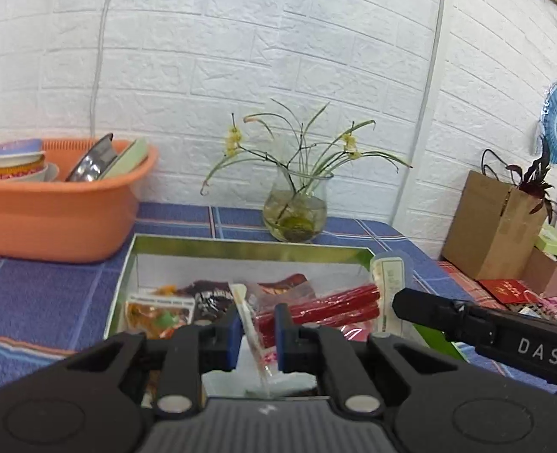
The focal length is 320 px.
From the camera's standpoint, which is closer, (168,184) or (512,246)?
(168,184)

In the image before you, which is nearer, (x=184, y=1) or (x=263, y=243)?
(x=263, y=243)

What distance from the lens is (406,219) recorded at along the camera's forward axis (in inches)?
29.61

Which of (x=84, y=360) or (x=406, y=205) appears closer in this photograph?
(x=84, y=360)

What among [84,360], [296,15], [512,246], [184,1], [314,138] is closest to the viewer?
[84,360]

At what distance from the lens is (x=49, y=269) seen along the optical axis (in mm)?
328

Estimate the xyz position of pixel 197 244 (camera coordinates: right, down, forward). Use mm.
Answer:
(-86, 19, 335)

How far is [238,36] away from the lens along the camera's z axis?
1.636 ft

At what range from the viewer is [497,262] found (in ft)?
2.265

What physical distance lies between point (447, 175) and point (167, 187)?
66.2 cm

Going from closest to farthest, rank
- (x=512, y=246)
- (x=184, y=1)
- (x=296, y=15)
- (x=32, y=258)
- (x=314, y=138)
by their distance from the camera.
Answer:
(x=32, y=258) < (x=184, y=1) < (x=296, y=15) < (x=314, y=138) < (x=512, y=246)

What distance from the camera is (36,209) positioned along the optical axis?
286mm

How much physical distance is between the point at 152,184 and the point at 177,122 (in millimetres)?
129

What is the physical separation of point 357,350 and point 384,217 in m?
0.688

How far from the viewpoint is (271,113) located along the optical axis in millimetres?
548

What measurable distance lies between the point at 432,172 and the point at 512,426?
0.768m

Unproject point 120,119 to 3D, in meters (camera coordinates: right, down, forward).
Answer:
(-0.285, -0.195, 0.510)

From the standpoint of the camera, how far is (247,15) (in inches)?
19.05

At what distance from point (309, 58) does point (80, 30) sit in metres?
0.435

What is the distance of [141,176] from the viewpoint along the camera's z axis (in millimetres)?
350

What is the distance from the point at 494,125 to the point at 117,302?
3.038 feet

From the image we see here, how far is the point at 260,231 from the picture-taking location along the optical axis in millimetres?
558

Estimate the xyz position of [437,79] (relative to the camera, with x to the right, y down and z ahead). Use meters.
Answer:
(0.360, -0.332, 0.607)
